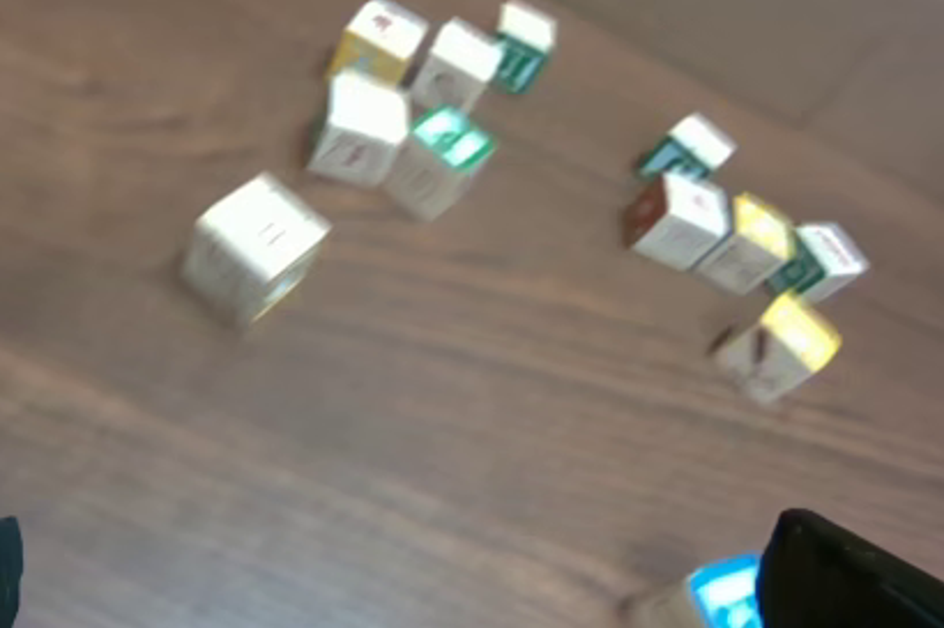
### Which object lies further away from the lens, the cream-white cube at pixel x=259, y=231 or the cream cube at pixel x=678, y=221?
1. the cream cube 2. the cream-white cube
1.

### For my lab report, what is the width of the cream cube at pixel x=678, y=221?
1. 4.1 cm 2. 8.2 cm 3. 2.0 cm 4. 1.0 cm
1.

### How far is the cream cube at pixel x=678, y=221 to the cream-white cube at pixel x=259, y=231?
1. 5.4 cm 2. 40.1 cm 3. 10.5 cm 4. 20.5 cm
4.

